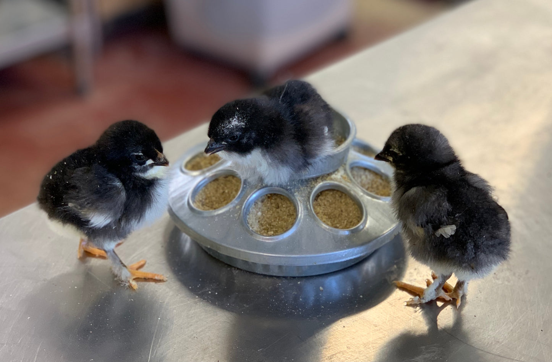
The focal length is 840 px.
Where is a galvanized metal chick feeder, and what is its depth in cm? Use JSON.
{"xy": [306, 228], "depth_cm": 48.8}
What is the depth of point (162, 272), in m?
0.512
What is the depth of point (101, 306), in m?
0.488
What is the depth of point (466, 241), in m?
0.454
